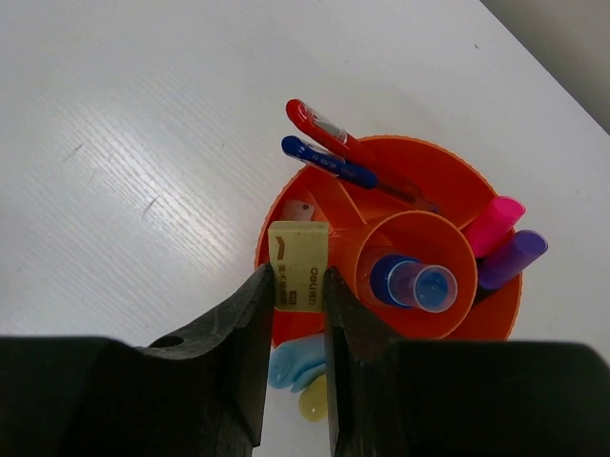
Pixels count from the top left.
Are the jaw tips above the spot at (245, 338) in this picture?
yes
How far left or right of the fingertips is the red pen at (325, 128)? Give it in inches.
0.4in to the right
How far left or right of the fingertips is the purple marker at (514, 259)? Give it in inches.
4.3in to the right
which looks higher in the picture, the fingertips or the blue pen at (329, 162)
the blue pen at (329, 162)
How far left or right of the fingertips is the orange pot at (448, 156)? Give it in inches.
3.1in to the right
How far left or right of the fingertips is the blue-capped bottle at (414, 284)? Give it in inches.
1.7in to the right
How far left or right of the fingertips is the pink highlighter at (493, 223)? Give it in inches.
3.9in to the right
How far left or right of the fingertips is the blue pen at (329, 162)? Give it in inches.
0.5in to the right
